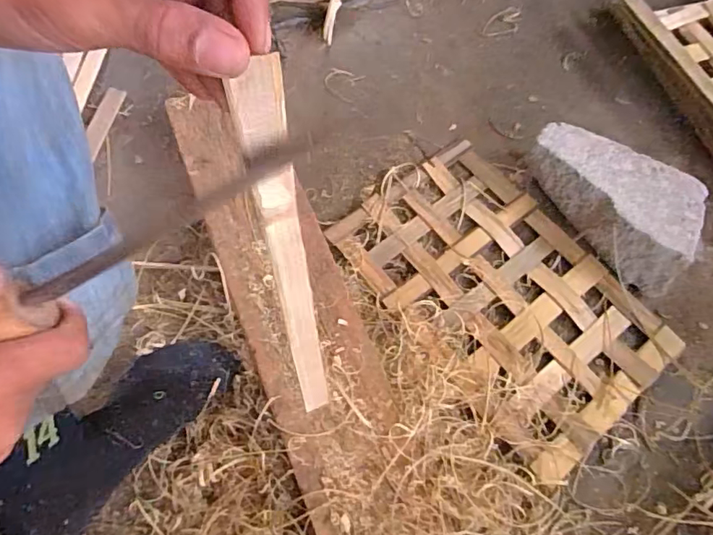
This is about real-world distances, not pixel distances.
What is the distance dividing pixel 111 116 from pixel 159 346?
0.320m

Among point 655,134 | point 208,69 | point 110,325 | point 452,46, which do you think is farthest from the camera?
point 452,46

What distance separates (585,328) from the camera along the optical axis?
55.6 cm

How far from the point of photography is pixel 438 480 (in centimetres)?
45.6

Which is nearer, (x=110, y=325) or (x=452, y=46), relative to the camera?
(x=110, y=325)

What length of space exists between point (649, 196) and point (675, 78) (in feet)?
0.678

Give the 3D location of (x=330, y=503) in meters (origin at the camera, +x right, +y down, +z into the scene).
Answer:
(-0.022, 0.204, 0.441)

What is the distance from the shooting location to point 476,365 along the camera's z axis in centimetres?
52.7

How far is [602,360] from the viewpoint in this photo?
0.545 m

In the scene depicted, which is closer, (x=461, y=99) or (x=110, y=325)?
(x=110, y=325)

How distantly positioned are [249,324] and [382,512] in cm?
21.0

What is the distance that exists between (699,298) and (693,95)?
256mm

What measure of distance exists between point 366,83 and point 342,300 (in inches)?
12.87

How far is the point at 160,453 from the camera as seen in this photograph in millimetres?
491

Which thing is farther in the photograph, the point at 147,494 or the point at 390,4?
the point at 390,4

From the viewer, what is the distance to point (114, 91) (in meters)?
0.658

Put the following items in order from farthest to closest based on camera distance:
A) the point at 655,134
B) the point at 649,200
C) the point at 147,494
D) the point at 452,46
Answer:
1. the point at 452,46
2. the point at 655,134
3. the point at 649,200
4. the point at 147,494

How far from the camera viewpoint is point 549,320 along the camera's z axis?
558 millimetres

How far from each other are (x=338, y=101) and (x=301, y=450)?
0.439 metres

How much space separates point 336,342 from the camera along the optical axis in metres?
0.501

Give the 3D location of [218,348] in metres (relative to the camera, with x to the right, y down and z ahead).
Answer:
(-0.142, 0.084, 0.526)

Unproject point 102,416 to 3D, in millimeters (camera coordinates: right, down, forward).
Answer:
(-223, 131, 448)

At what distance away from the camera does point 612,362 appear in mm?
543
